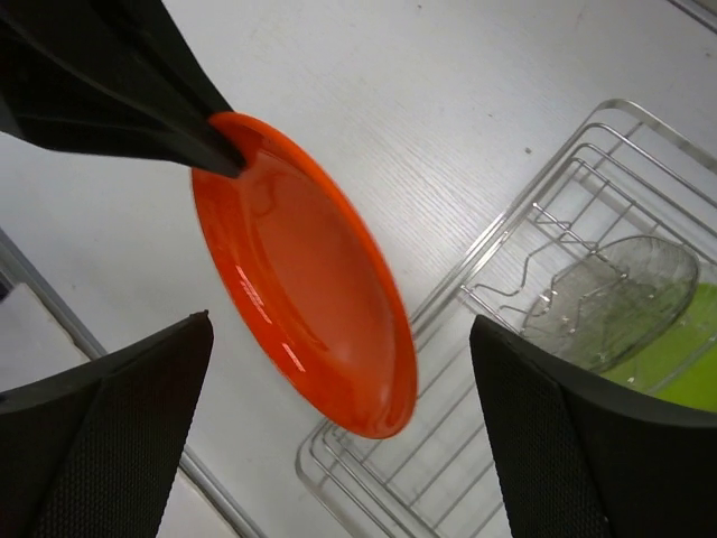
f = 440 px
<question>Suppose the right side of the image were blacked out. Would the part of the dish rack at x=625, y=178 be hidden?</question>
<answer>Yes</answer>
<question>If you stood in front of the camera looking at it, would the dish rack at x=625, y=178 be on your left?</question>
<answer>Yes</answer>
